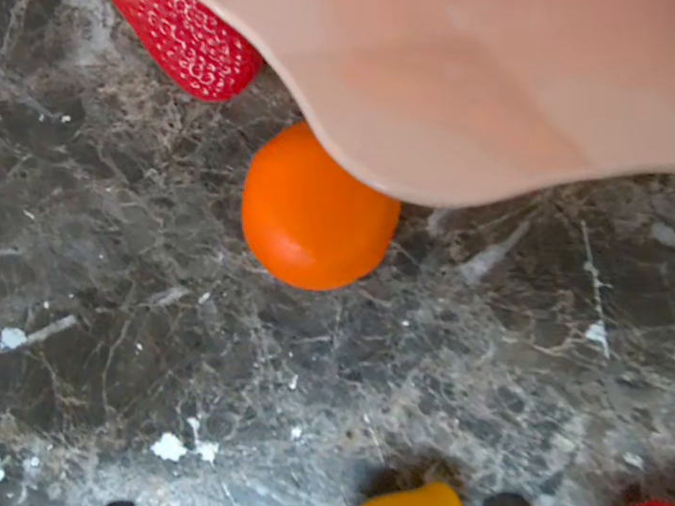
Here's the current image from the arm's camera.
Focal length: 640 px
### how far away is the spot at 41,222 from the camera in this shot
Around 21.1cm.

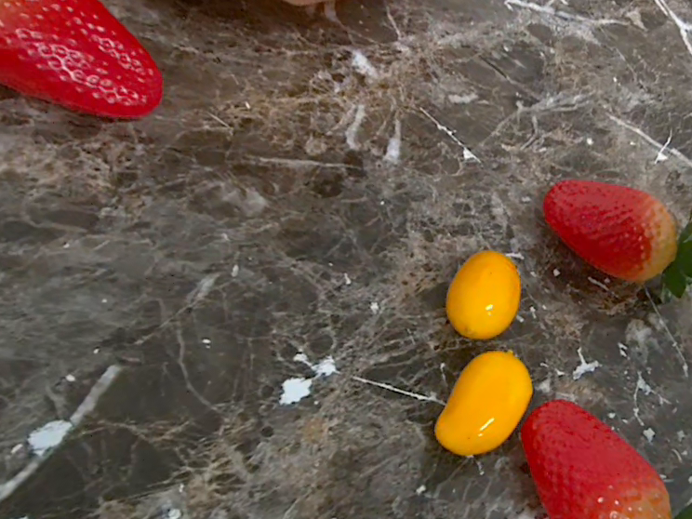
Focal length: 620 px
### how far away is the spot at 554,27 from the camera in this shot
Around 34.9cm.

